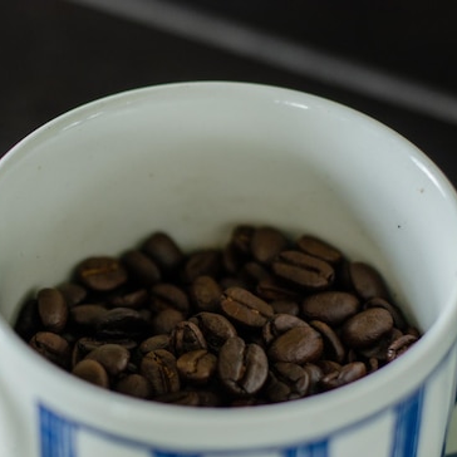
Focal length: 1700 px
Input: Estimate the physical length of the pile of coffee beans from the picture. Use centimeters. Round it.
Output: 7
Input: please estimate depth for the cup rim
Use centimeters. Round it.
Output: 25
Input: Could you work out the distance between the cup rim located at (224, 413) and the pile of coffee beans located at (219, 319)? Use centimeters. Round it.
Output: 5
